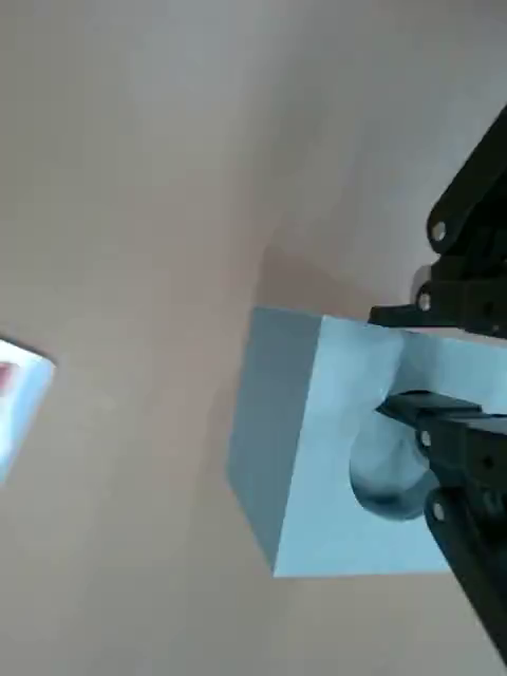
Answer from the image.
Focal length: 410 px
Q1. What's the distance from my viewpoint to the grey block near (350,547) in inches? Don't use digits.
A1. Six inches

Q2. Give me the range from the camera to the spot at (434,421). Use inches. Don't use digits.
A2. Four inches

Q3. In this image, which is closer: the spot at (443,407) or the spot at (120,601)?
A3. The spot at (443,407)

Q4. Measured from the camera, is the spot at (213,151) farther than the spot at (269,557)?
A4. Yes

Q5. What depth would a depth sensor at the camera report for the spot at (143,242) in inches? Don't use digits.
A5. Eleven inches

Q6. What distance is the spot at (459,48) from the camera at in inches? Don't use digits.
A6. Twelve inches

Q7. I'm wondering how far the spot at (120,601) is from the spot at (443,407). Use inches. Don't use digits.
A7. Twelve inches

